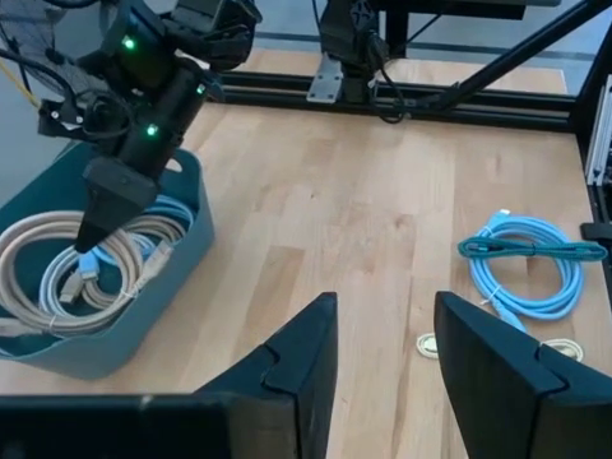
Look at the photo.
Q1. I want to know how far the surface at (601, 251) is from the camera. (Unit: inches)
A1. 18 in.

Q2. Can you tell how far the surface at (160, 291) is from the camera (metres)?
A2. Depth: 0.49 m.

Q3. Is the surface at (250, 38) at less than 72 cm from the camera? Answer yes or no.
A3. yes

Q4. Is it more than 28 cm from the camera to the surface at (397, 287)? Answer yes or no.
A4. yes

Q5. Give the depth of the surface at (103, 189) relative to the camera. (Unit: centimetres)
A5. Depth: 35 cm.

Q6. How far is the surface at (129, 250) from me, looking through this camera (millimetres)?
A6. About 473 mm.

